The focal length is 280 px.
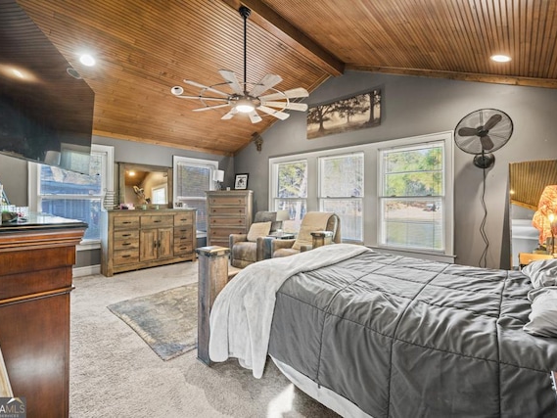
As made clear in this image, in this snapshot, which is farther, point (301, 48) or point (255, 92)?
point (301, 48)

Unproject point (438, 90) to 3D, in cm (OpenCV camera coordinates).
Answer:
(214, -159, 374)

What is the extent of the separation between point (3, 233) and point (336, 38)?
12.4 ft

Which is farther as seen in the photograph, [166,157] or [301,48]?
[166,157]

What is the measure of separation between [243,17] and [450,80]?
2.73 m

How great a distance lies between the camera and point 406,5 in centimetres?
239

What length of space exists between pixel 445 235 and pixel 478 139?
1.26 meters

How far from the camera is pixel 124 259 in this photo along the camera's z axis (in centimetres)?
457

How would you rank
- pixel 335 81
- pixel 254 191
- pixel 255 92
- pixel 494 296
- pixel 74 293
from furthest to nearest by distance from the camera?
1. pixel 254 191
2. pixel 335 81
3. pixel 74 293
4. pixel 255 92
5. pixel 494 296

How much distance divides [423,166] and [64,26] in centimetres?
468

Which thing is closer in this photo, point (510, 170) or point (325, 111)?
point (510, 170)

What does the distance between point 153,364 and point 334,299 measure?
153 cm

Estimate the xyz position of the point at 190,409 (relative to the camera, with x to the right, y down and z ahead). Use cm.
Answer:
(-51, 117, 162)

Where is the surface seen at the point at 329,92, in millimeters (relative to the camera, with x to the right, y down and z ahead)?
(893, -2042, 4888)

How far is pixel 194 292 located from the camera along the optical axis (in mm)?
3643

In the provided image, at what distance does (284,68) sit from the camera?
4392mm

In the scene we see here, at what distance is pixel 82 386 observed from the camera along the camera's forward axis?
1.83 metres

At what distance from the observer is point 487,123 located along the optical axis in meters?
3.17

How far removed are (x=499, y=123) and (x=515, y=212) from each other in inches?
40.4

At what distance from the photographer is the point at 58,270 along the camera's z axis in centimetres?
115

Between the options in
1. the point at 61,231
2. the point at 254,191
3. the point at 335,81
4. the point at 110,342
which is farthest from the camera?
the point at 254,191

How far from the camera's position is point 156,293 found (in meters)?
3.63

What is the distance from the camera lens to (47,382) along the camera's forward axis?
112 centimetres
